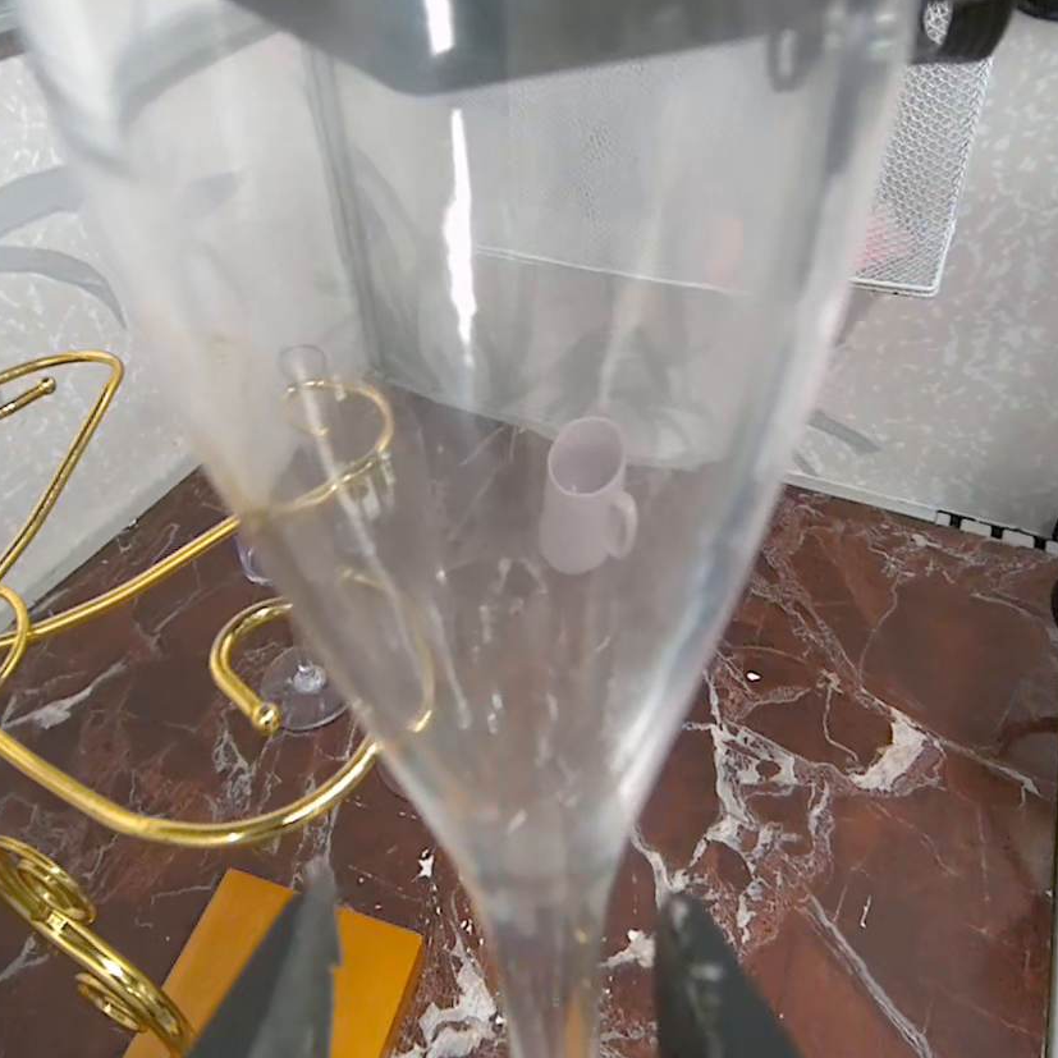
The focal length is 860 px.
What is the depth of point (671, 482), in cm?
7.7
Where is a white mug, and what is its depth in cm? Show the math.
Position in the image: (587, 509)
Opposite edges: (587, 417), (587, 571)
Span in pixels = 571 - 417 = 154 px
Physical span ≈ 1.2 cm
Distance from the camera = focal length · physical span / span in pixels = 860 · 1.2 / 154 = 6.7 cm
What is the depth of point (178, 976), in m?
0.441
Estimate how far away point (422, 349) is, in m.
0.067
